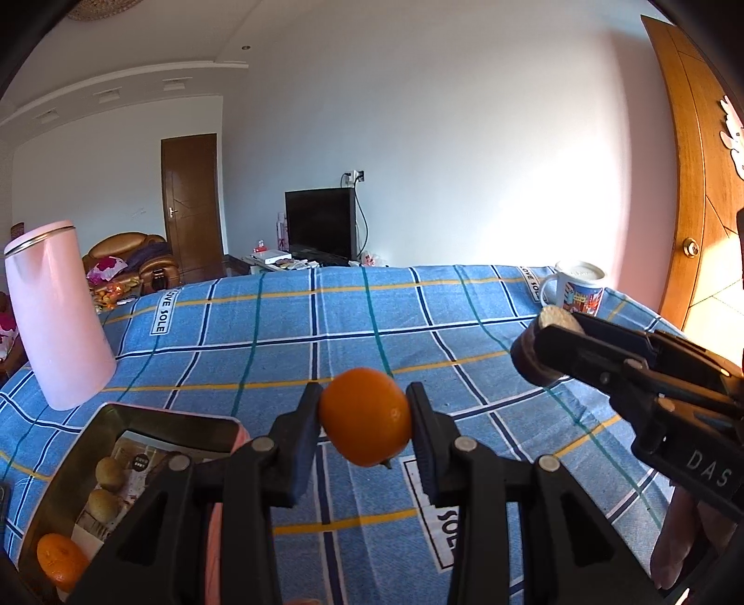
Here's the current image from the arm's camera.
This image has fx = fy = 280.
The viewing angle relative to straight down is 67°.
